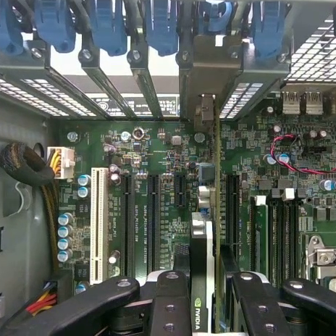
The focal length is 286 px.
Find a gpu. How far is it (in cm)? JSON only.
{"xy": [204, 242], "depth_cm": 14.4}
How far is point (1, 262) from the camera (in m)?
0.166
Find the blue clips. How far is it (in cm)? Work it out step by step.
Pixel: (105, 21)
Edge pixels: (92, 28), (123, 24)
Size in the image = √((123 − 92)² + (28 − 24)²) = 31 px
Physical size ≈ 1.1 cm
Distance = focal length × physical size / size in the image = 286 × 1.1 / 31 = 10.1 cm
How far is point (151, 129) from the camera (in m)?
0.226
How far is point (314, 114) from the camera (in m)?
0.217
